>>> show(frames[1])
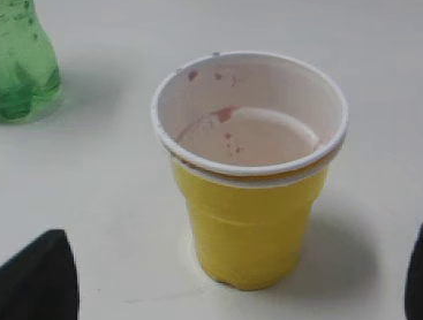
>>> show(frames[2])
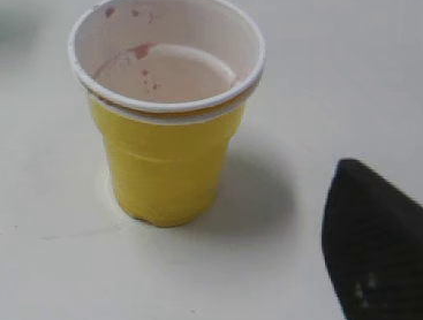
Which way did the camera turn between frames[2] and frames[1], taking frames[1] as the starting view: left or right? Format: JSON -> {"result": "right"}
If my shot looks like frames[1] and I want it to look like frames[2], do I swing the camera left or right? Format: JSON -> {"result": "right"}
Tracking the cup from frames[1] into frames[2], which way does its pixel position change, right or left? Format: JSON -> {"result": "left"}
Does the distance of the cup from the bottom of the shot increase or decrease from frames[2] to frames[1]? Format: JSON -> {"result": "decrease"}
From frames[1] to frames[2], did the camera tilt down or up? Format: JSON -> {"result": "down"}
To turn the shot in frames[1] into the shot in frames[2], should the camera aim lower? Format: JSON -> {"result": "yes"}
